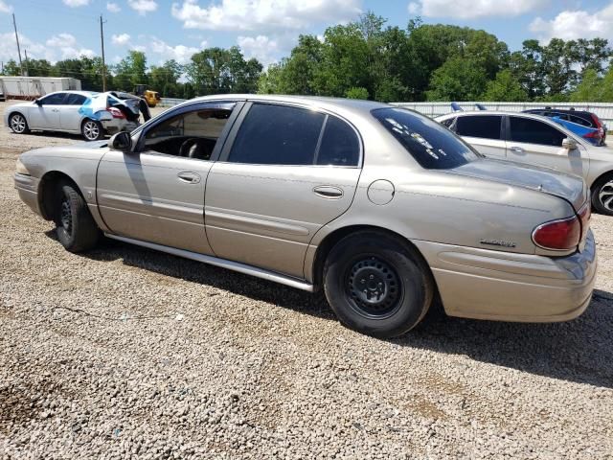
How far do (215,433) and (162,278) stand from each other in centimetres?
217

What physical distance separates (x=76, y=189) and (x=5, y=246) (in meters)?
1.05

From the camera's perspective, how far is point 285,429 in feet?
8.23

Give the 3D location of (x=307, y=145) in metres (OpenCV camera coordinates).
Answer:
(0.01, -0.60, 3.57)

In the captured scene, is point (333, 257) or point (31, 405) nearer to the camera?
point (31, 405)

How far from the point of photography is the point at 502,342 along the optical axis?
3486 mm

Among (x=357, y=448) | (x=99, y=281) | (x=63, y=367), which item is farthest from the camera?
(x=99, y=281)

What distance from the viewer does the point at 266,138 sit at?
12.3ft

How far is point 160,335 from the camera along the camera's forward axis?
3.39 meters

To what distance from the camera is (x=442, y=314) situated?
152 inches

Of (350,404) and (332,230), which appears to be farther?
(332,230)

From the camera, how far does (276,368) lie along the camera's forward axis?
305cm

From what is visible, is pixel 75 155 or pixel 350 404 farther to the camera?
pixel 75 155

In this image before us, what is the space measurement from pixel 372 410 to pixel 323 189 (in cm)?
144

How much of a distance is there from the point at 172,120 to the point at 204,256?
4.01 feet

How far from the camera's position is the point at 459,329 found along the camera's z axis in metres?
3.66

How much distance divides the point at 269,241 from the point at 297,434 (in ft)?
4.95

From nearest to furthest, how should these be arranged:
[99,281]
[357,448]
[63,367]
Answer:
[357,448] → [63,367] → [99,281]

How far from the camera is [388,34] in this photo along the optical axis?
213 ft

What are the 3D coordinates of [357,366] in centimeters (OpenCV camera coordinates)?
(32, 84, 309)

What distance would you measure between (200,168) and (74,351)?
1.60 m

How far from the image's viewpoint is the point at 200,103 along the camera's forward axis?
420 centimetres

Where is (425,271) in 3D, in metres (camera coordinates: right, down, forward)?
(0.75, 0.26, 3.16)
